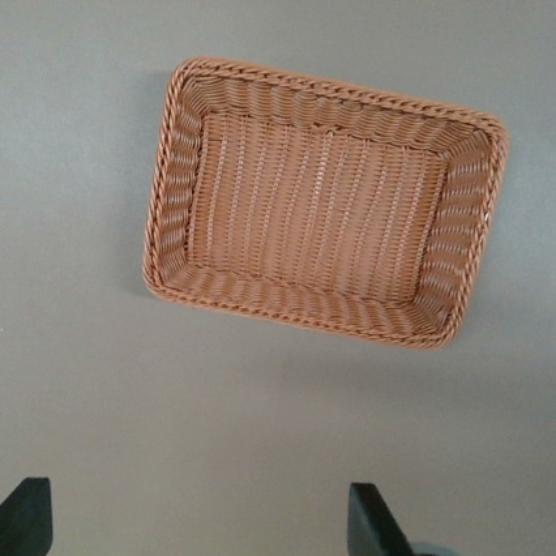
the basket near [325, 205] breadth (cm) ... 34.1
